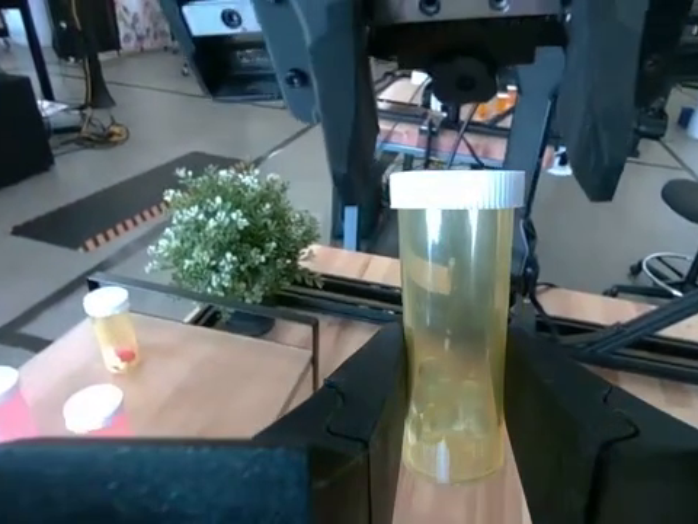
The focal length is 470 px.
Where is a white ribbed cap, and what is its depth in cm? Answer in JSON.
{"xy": [422, 189], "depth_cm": 9.4}
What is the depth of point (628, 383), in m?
0.605
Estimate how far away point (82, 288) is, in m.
1.975
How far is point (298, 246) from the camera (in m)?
0.545
